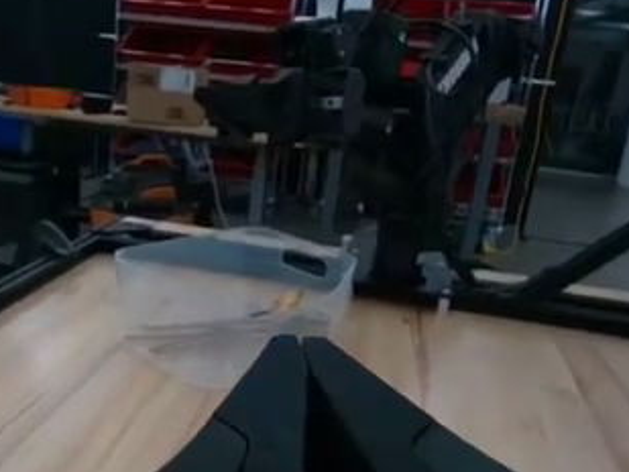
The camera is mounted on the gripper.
the spot at (x=80, y=432)/the spot at (x=615, y=125) closer to camera - The spot at (x=80, y=432)
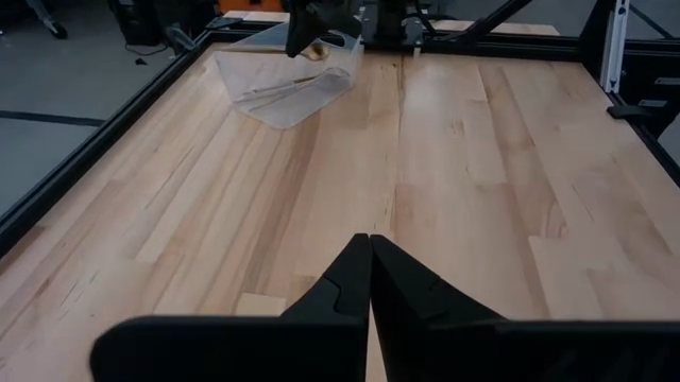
the spot at (x=35, y=20)/the spot at (x=294, y=17) closer to camera - The spot at (x=294, y=17)
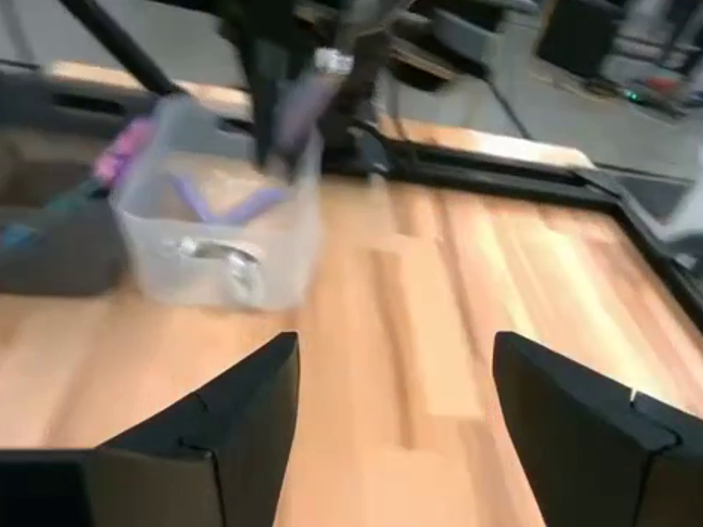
the spot at (x=492, y=387)/the spot at (x=650, y=167) closer to camera - The spot at (x=492, y=387)
